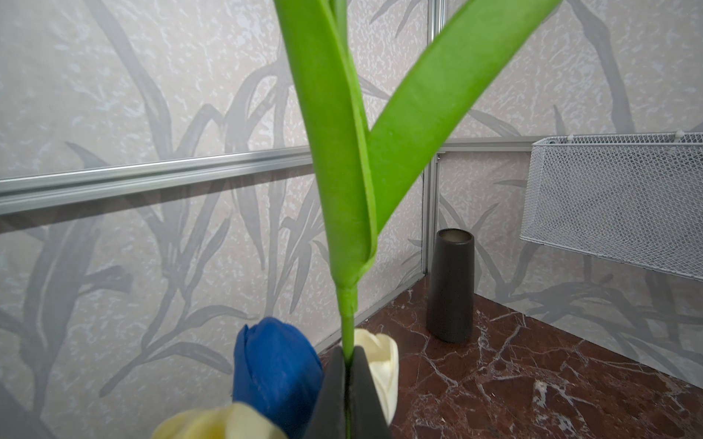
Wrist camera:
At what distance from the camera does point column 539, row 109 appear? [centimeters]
~52.9 centimetres
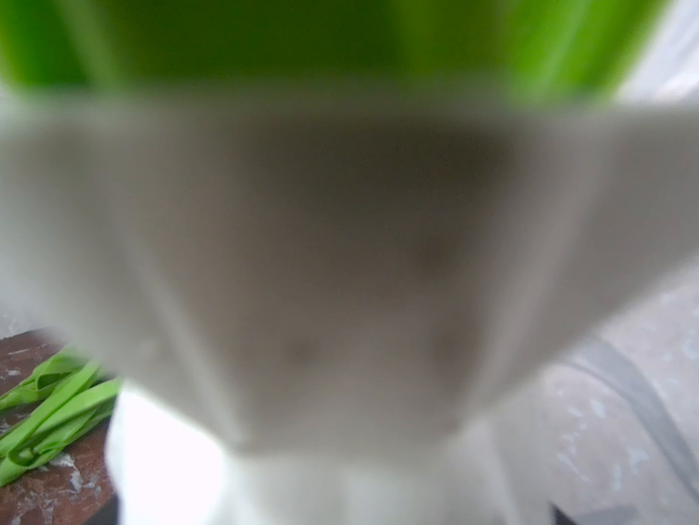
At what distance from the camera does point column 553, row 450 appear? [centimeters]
~19.3 centimetres
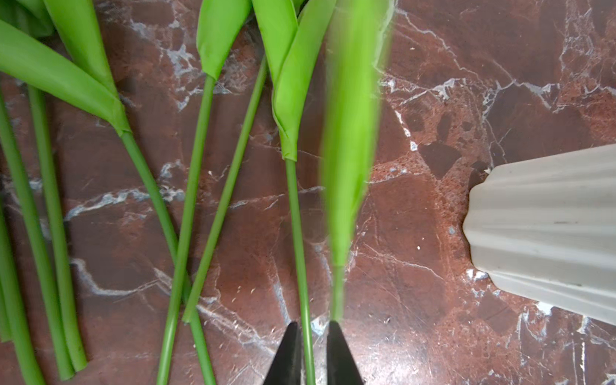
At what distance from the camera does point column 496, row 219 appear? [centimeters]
~14.4 centimetres
